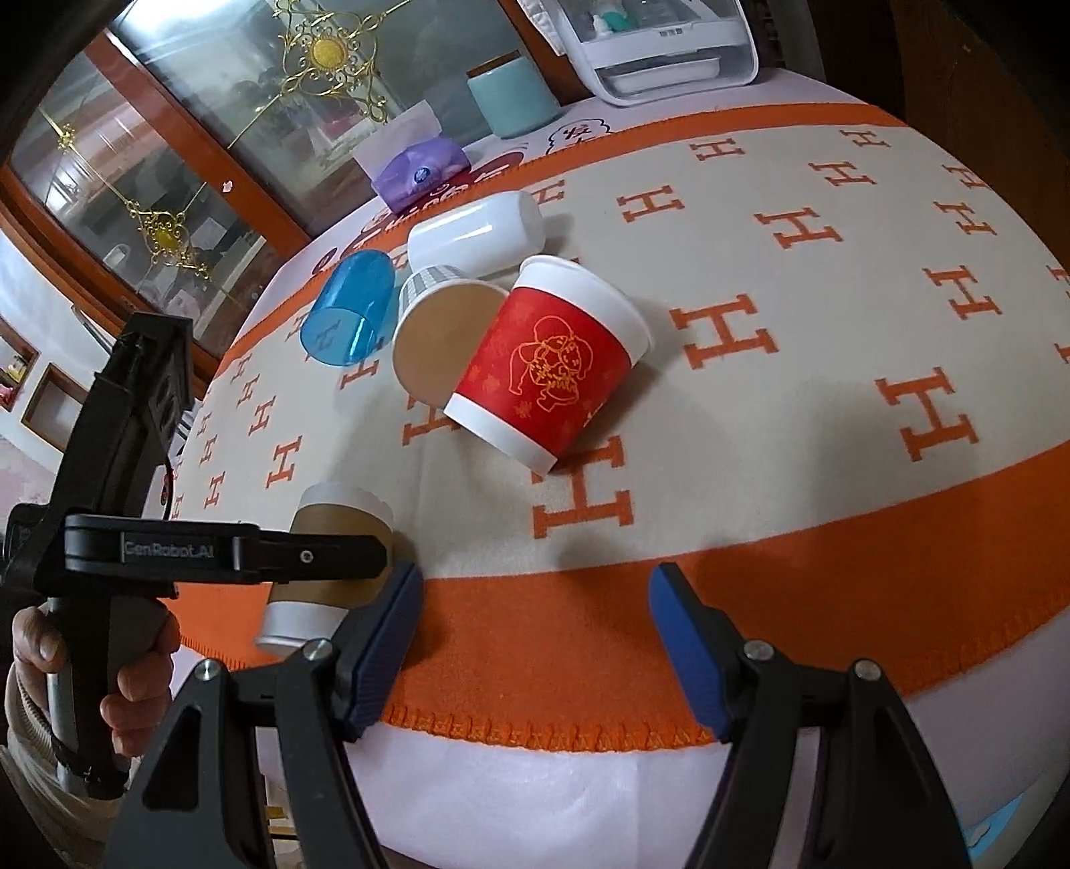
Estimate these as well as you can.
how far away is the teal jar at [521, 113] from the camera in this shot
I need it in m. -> 0.433 meters
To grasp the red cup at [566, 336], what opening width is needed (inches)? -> 2.2 inches
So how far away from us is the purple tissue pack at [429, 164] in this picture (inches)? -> 17.5 inches
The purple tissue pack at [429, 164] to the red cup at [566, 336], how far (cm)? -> 49.3 centimeters
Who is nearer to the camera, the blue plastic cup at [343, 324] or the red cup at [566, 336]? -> The red cup
